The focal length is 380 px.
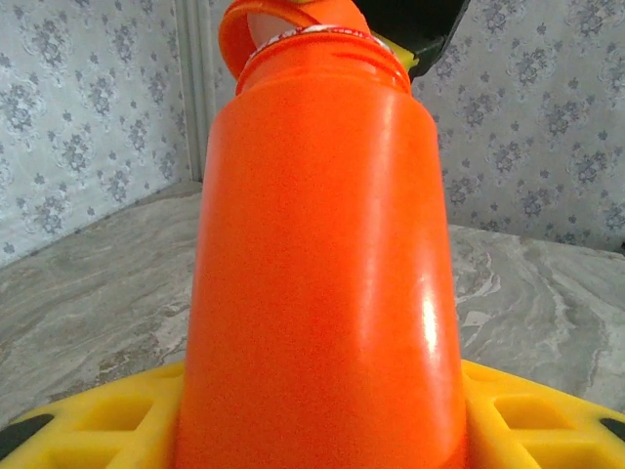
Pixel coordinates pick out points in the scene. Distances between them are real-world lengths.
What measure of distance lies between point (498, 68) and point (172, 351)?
21.89 inches

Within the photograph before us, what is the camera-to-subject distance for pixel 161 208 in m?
0.590

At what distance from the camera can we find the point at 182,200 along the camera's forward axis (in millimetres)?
618

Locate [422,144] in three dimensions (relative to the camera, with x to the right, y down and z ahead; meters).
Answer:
(0.020, -0.017, 0.072)

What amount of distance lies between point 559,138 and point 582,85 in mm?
74

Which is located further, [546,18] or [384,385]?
[546,18]

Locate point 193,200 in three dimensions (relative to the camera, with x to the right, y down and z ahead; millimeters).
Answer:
(-200, -56, 621)

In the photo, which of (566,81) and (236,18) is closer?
(236,18)

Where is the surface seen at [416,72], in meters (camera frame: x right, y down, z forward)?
(0.048, -0.078, 0.184)

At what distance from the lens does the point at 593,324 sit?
385 millimetres

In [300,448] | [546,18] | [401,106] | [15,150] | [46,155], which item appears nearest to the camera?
[300,448]

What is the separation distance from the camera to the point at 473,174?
613mm

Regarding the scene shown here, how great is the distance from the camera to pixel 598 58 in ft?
1.660

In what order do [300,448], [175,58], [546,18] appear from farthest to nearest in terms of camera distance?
[175,58] → [546,18] → [300,448]

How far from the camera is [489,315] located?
391 mm

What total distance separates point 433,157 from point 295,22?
5.9 centimetres

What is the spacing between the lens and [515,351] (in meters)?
0.346

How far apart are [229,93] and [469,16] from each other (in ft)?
1.321

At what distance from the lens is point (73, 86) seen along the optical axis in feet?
1.562

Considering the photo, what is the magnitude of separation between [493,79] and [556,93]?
0.087 meters

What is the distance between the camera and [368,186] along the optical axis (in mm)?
62

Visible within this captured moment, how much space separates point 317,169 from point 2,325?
41.1 cm

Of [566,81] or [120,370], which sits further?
[566,81]
